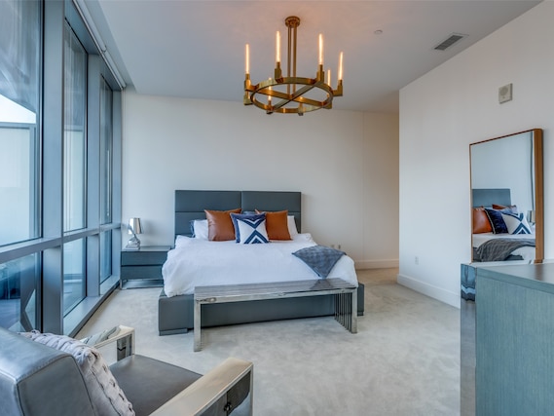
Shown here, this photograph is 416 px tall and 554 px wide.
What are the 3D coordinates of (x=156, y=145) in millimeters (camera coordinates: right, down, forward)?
(-1914, -988, 4961)

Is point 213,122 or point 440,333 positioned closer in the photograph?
point 440,333

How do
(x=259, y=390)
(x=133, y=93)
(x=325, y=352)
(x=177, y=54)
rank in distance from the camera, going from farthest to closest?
(x=133, y=93)
(x=177, y=54)
(x=325, y=352)
(x=259, y=390)

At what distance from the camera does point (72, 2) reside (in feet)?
9.03

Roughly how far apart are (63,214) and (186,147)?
2.62 metres

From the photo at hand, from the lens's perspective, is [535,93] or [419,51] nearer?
[535,93]

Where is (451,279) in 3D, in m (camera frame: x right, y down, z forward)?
(2.04, 0.83, 3.69)

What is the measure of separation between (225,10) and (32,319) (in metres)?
2.95

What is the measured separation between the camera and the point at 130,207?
4899 millimetres

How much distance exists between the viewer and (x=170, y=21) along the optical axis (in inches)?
114

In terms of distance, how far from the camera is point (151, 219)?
16.3 feet

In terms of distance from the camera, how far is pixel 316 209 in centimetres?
559

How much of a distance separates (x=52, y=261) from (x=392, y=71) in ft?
13.5

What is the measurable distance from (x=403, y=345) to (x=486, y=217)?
1613mm

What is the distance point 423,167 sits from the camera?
13.8 ft

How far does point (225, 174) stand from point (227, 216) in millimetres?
1008

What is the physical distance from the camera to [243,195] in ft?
16.9

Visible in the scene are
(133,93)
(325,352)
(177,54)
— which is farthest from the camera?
(133,93)

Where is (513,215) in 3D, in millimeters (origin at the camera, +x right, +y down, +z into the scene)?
(2189, 71, 2928)

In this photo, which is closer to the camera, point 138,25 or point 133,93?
point 138,25

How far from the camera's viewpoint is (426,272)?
13.4 ft

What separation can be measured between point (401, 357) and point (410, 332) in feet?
1.76

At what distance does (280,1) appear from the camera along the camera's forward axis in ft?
8.34
